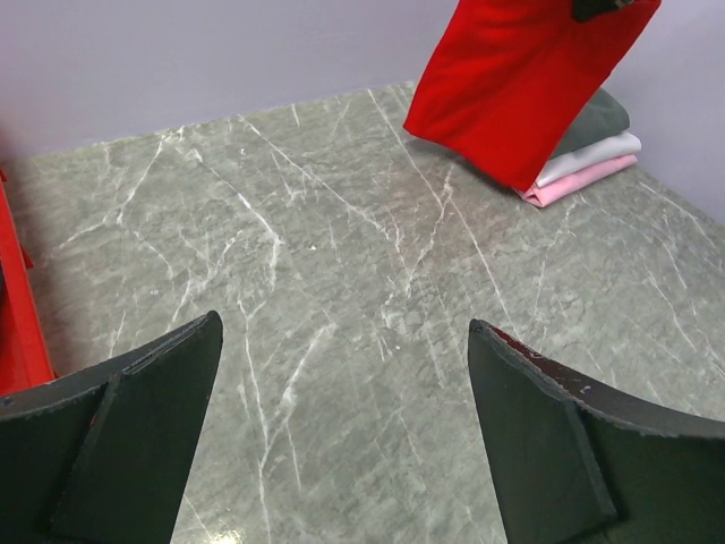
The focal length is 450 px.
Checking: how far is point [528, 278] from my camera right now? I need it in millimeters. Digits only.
548
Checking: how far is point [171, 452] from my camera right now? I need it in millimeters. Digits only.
111
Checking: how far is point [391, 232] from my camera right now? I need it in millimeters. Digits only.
562
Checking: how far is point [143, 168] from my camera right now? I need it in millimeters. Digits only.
569
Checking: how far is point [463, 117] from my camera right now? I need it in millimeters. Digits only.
604
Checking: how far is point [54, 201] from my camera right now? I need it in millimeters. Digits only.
512
